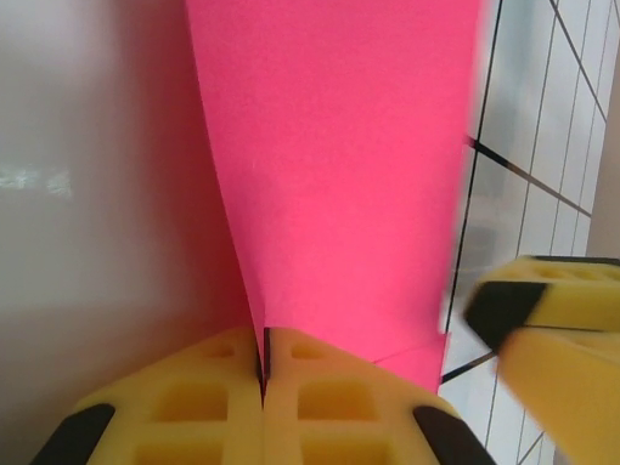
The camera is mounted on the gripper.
* **the paper at (336,55) left/right of gripper:** right
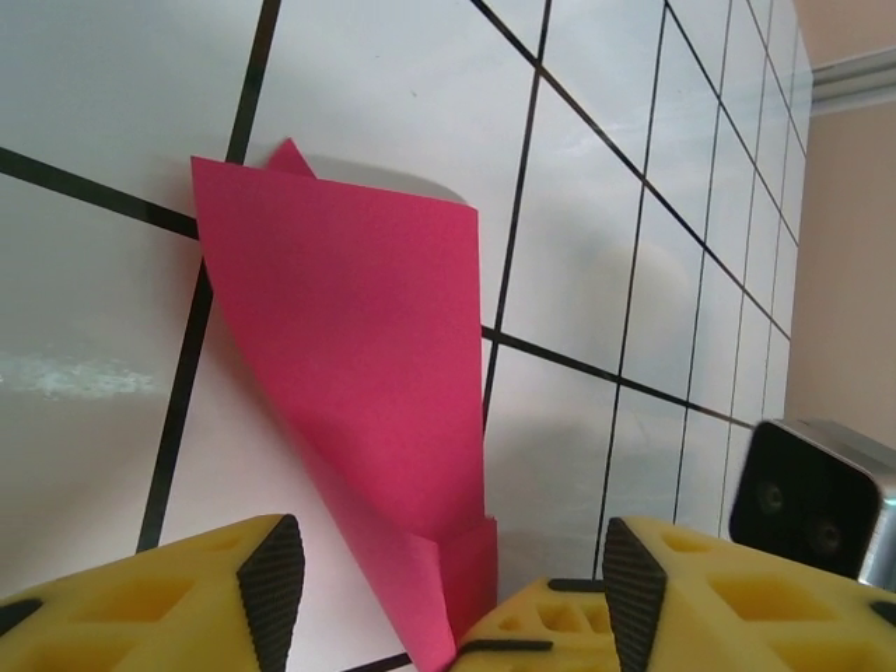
* **the paper at (346,286) left/right of gripper:** left
